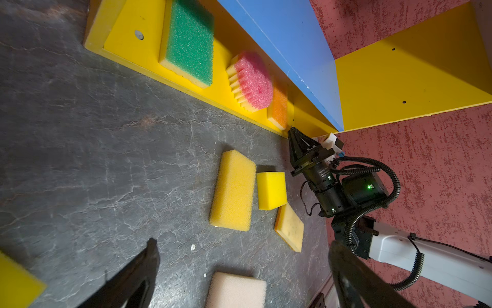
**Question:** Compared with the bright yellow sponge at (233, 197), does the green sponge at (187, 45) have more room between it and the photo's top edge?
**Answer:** No

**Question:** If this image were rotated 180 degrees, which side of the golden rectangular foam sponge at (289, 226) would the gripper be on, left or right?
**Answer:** Right

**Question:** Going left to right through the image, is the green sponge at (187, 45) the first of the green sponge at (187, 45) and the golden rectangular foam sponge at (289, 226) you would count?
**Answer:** Yes

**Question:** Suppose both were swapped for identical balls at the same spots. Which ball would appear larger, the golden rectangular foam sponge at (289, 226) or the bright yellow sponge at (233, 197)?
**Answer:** The bright yellow sponge

